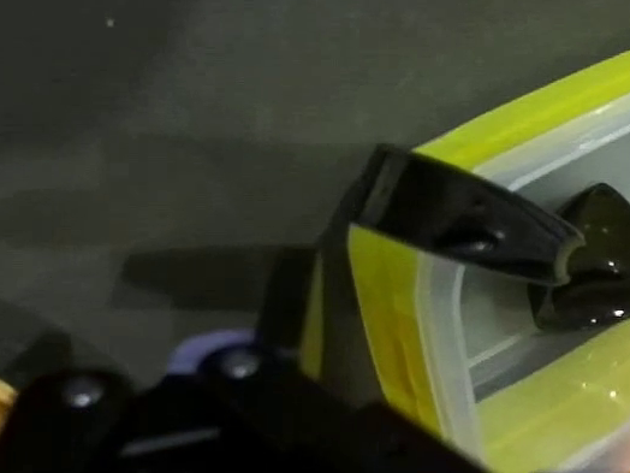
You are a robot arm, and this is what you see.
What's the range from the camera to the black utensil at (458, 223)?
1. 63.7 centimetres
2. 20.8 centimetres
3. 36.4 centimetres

2

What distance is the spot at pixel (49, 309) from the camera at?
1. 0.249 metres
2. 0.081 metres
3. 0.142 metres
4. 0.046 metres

1

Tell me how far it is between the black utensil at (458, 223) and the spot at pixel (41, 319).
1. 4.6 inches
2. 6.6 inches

1

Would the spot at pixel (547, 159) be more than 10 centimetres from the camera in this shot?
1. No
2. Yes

2

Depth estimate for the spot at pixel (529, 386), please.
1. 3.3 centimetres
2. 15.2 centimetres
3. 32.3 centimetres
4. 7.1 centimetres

3

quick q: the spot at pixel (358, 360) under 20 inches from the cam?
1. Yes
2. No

1

